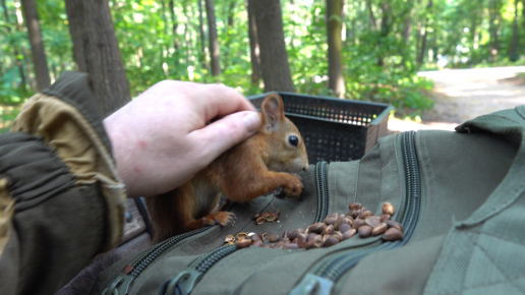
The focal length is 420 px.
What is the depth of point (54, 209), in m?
0.19
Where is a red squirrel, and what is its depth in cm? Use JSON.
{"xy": [235, 177], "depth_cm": 33.5}
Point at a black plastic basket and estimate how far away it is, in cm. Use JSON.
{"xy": [334, 124], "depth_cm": 43.6}
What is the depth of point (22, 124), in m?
0.22
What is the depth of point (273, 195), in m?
0.35
